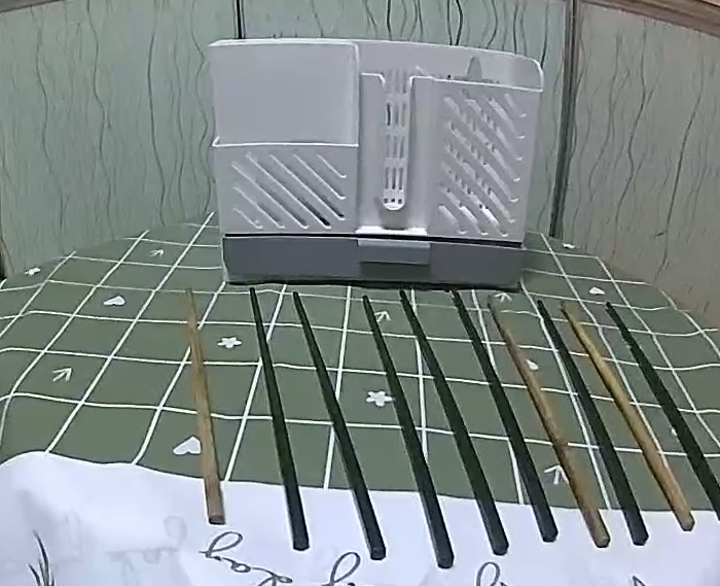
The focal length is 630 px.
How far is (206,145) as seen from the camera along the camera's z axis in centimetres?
89.5

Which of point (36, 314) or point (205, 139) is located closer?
point (36, 314)

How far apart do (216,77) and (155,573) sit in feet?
1.15

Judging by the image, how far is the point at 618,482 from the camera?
30.6 cm

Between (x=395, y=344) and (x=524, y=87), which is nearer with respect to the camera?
(x=395, y=344)

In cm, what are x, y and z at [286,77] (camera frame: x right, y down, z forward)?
(-4.7, -15.9, 44.4)

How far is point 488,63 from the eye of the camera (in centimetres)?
50.6

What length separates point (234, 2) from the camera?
80.5 centimetres

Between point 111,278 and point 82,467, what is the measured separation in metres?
0.23

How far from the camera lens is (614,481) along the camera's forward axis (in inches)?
12.10

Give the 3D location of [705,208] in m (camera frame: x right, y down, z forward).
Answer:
(0.531, -0.154, 0.866)

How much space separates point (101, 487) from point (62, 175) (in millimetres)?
784

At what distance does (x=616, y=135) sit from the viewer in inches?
33.00

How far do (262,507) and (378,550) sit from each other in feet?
0.19

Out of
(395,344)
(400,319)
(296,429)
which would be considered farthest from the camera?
(400,319)

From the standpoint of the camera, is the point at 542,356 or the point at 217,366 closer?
the point at 217,366

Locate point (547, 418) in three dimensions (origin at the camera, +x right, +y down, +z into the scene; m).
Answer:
(0.109, 0.067, 0.348)

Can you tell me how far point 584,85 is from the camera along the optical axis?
0.81 m

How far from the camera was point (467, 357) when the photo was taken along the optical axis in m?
0.41

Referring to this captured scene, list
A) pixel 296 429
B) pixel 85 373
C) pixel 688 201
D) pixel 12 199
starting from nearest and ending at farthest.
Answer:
pixel 296 429
pixel 85 373
pixel 688 201
pixel 12 199

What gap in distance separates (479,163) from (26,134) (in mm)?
752

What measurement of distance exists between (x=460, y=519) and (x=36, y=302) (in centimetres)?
35.1

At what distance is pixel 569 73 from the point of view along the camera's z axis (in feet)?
2.67
